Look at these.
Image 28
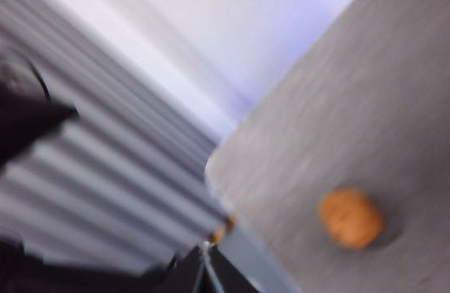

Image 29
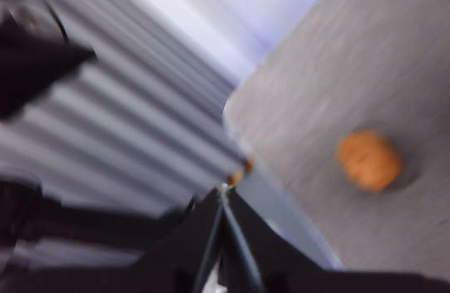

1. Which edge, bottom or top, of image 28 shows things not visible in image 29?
top
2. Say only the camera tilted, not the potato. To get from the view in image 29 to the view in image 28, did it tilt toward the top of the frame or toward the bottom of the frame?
toward the top of the frame
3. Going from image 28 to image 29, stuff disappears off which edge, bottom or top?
top
